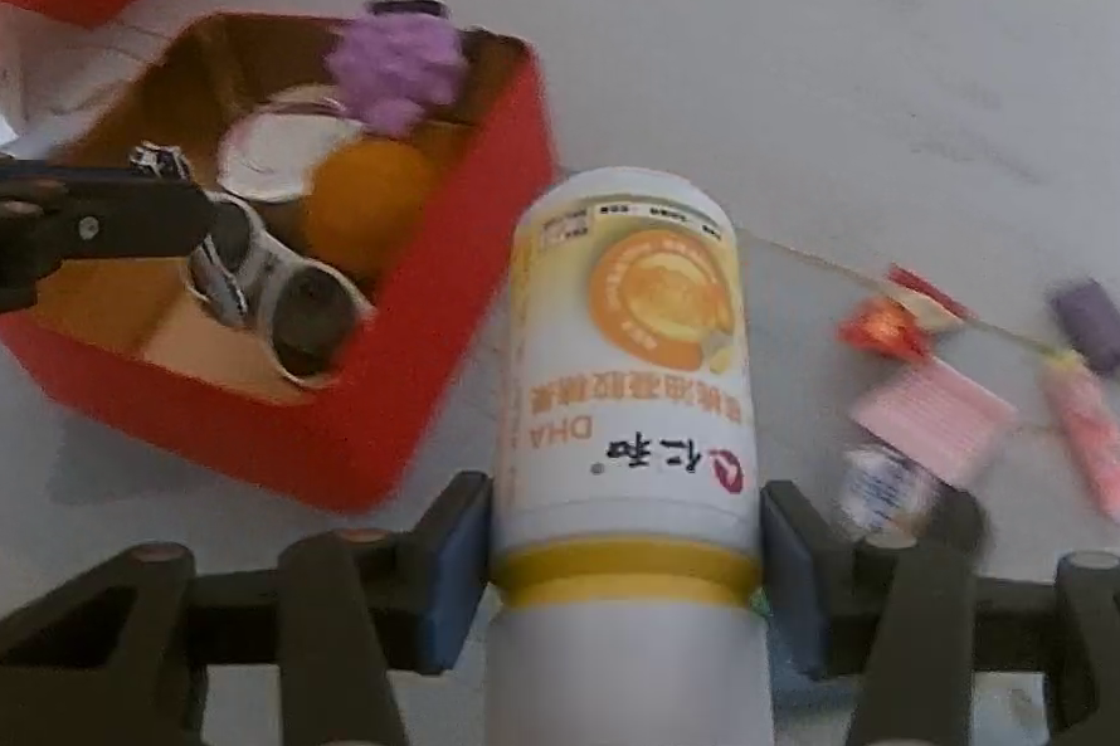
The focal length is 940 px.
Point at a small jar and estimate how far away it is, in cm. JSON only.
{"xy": [884, 491], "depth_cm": 27.4}
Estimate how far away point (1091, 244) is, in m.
0.35
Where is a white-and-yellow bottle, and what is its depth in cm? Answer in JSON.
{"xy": [626, 352], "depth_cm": 13.5}
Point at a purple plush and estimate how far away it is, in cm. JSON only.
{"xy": [395, 69], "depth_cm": 33.1}
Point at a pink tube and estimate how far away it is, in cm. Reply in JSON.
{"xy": [1097, 440], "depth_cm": 28.1}
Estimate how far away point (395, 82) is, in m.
0.33
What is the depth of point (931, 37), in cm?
44.3
